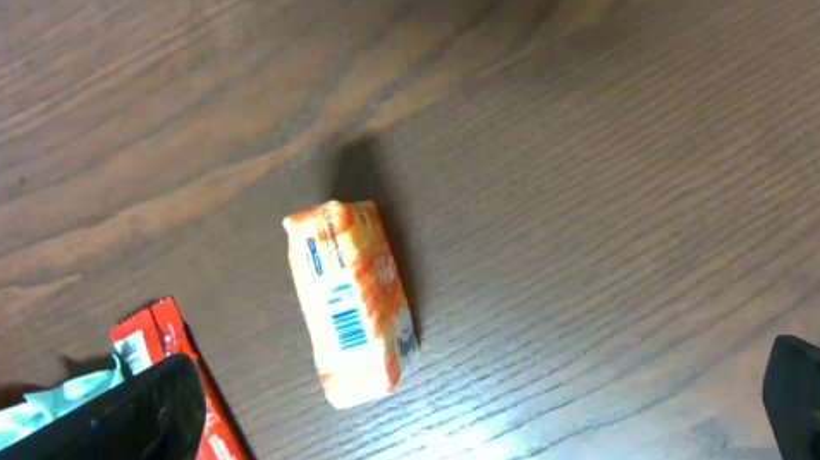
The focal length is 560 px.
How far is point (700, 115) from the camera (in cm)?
24.6
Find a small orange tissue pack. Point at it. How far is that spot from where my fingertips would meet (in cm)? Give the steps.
Where the fingertips would meet: pixel (469, 396), depth ≈ 9.5 cm
Small orange tissue pack: pixel (351, 296), depth ≈ 20.4 cm
Ahead = object depth - fingertip depth = 20.4 - 9.5 = 10.9 cm
Right of the fingertips ≈ -4.3 cm
Down from the fingertips ≈ 0.3 cm
Total distance = √(ahead² + right² + down²) = √(10.9² + (-4.3)² + 0.3²) = 11.7 cm
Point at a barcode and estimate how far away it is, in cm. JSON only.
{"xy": [129, 347], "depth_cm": 26.3}
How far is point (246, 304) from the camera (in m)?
0.26
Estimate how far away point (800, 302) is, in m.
0.24
